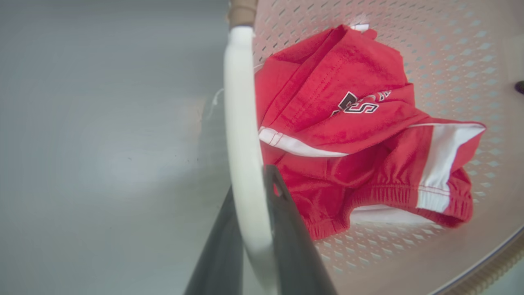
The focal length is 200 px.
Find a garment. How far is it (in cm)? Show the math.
Position in the image: (361, 150)
Edge pixels: (363, 33), (378, 204)
Apparent size = sqrt((378 - 363)**2 + (204 - 33)**2) = 172 px
Actual size ~ 15.7 cm
Distance = focal length * actual size / apparent size = 200 * 15.7 / 172 = 18.3 cm
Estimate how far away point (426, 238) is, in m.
0.185
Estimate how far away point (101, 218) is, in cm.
21.2
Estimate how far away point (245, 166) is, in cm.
7.0
